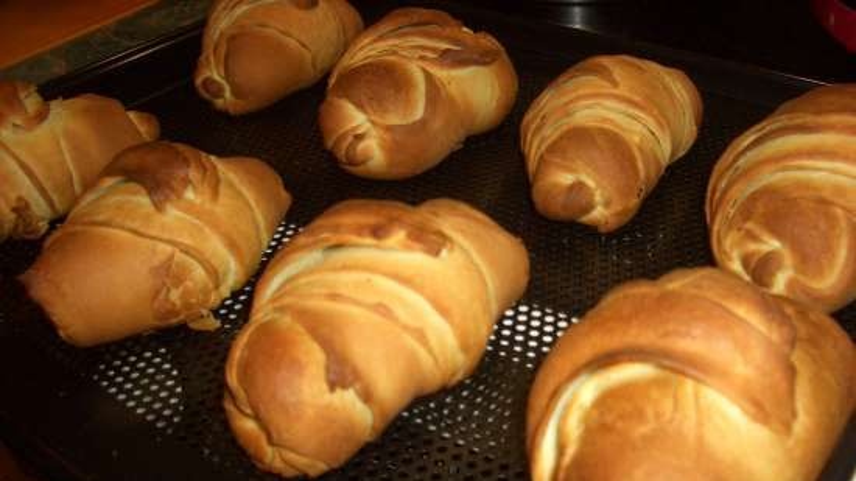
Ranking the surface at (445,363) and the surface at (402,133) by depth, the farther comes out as the surface at (402,133).
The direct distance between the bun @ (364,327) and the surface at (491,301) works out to 48 millimetres.
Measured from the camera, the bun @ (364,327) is 355 millimetres away.
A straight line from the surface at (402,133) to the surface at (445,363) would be 118 millimetres long.
